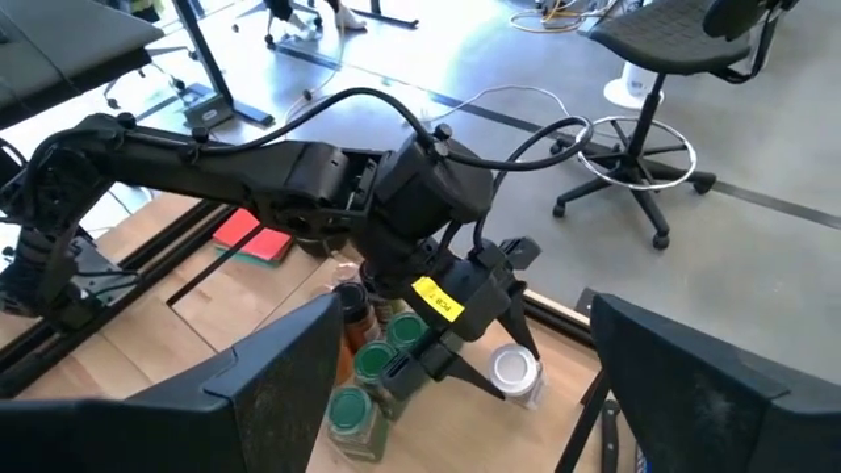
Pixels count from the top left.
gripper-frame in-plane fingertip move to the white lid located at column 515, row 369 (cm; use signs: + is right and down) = [6.9, 19.6]
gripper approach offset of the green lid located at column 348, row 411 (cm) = 21.3
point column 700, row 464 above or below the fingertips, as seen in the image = below
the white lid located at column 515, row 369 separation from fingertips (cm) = 30.8
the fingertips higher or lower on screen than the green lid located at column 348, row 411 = higher
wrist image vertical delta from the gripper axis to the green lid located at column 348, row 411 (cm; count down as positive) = 23.1
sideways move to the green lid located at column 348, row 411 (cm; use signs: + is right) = -8.5
